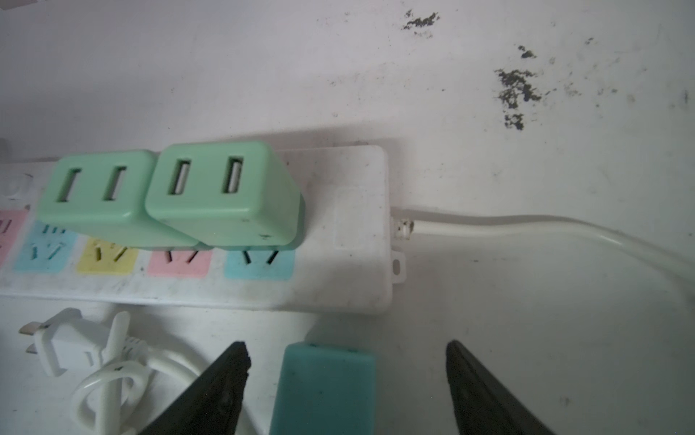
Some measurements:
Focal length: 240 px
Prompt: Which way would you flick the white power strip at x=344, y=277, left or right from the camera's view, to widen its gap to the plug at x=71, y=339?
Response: right

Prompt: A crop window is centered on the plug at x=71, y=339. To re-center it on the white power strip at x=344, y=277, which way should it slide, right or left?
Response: right

